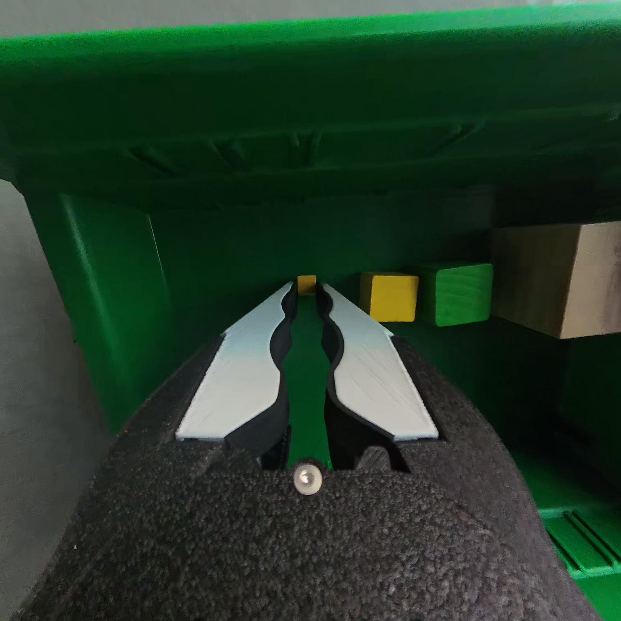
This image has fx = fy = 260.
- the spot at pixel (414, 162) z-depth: 4.0 inches
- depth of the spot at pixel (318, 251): 6.1 inches
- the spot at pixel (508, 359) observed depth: 7.2 inches
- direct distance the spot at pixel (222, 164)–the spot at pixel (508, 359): 8.2 inches
